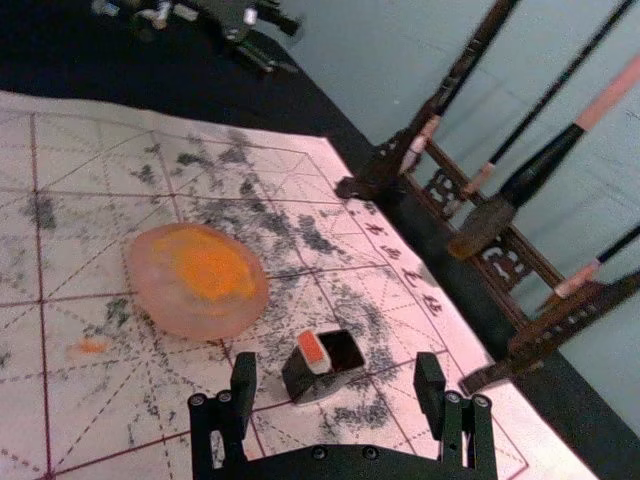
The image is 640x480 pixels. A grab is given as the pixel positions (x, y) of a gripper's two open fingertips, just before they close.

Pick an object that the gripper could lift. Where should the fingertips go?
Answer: [[305, 324], [338, 398]]

